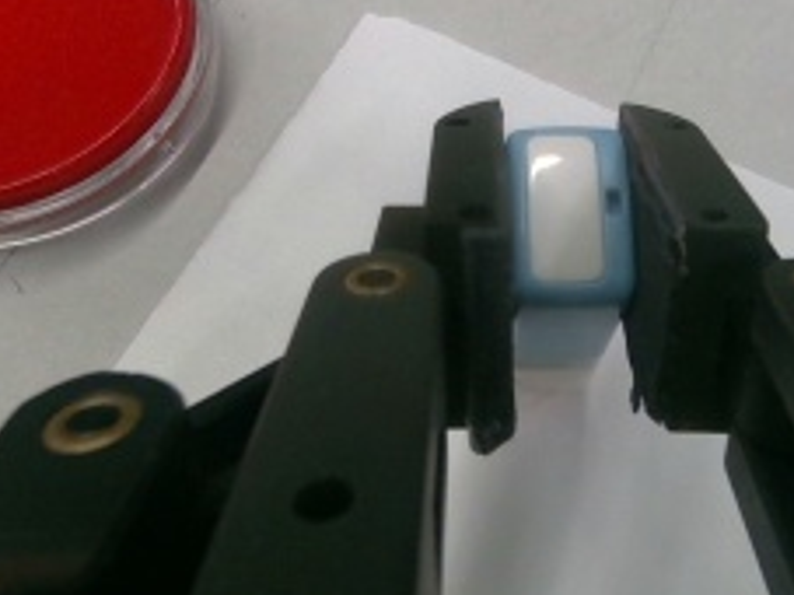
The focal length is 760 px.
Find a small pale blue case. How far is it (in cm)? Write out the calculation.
Position in the image: (564, 162)
Edges: (566, 127), (576, 305)
Size in the image = √((576 − 566)² + (305 − 127)²) = 178 px
Physical size ≈ 2.5 cm
Depth = focal length × physical size / size in the image = 760 × 2.5 / 178 = 10.7 cm
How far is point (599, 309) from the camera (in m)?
0.10
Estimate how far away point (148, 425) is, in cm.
6.1
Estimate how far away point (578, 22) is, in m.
0.17
